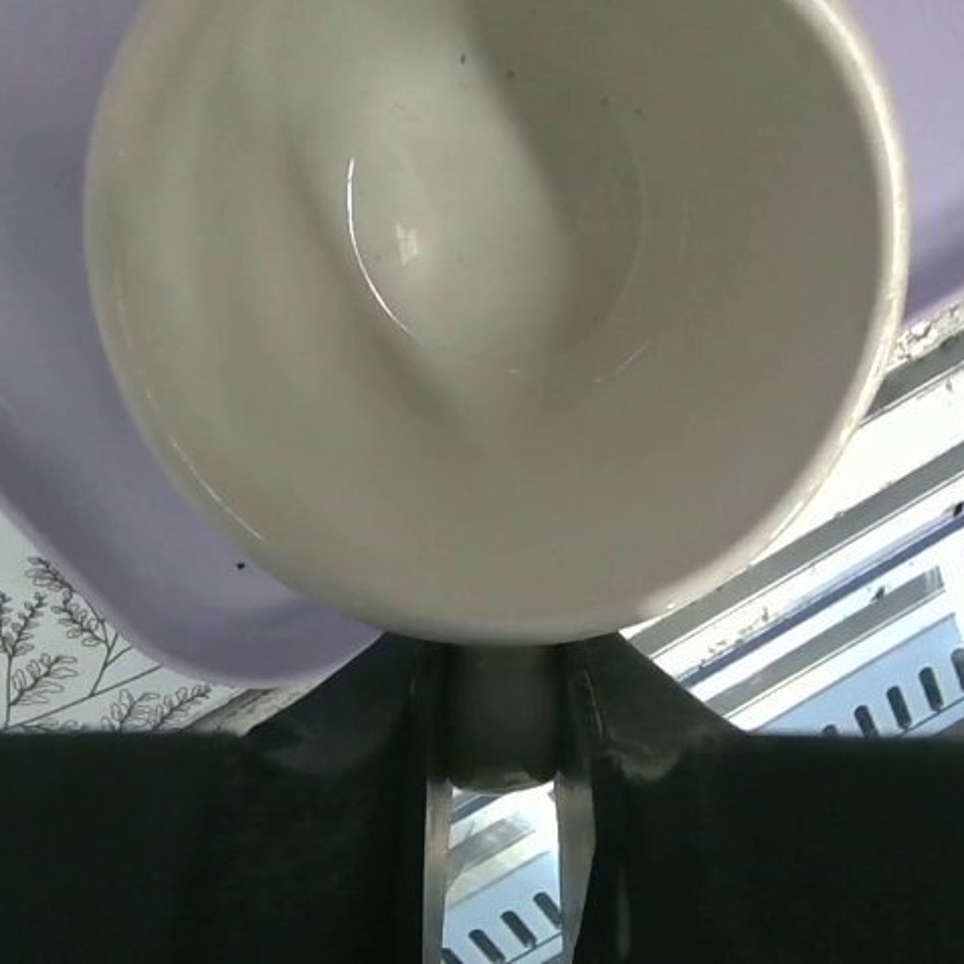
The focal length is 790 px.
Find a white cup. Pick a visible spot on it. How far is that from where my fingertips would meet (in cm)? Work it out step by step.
Where the fingertips would meet: at (504, 588), depth ≈ 14.9 cm
White cup: at (500, 298), depth ≈ 13.2 cm
Forward = object depth − fingertip depth = 13.2 − 14.9 = -1.7 cm
Right of the fingertips ≈ 0.0 cm
Down from the fingertips ≈ -5.1 cm
Distance = √(forward² + right² + down²) = √((-1.7)² + 0.0² + (-5.1)²) = 5.4 cm
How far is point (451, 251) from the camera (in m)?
0.129
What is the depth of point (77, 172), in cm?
14.0
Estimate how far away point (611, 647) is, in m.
0.103
